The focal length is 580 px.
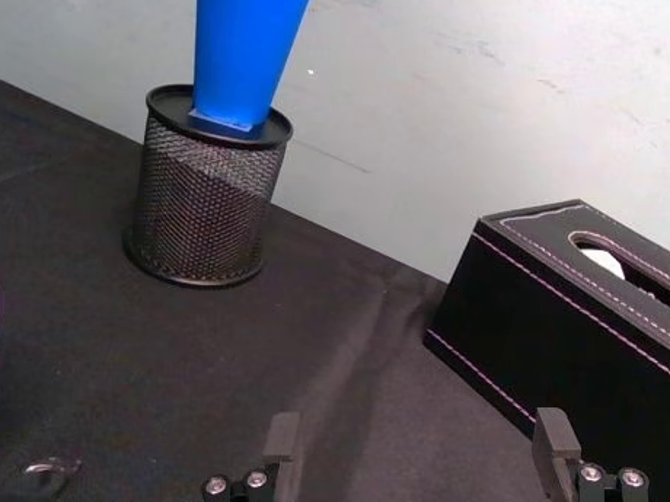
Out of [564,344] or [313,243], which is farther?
[313,243]

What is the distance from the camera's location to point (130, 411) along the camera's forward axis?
264mm

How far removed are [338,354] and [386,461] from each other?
76 mm

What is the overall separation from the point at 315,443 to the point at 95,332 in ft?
0.41

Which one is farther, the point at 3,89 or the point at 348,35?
the point at 348,35

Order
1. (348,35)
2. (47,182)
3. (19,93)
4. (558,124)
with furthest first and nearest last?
1. (348,35)
2. (558,124)
3. (19,93)
4. (47,182)

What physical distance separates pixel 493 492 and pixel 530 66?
18.43 inches

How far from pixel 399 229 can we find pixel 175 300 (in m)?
0.44

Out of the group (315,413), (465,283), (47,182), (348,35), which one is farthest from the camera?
(348,35)

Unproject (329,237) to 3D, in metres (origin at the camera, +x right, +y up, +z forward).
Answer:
(-0.003, 0.010, 0.451)

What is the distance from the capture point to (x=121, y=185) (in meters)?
0.43

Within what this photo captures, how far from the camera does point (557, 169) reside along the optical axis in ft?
2.05

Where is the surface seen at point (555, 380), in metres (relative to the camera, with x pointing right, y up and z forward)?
(0.118, -0.070, 0.300)

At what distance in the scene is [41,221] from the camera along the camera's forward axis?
0.37 meters

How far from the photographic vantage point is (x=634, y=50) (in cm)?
54.9

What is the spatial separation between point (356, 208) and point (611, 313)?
499mm

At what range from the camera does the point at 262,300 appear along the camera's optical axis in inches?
14.23

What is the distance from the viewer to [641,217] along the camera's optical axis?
0.61m

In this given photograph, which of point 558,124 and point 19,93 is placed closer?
point 19,93

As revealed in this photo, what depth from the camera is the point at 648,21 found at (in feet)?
1.75

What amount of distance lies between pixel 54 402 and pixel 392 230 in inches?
20.88

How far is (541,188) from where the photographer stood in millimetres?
641

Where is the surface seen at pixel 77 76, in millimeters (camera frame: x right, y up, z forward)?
(-372, 255, 855)
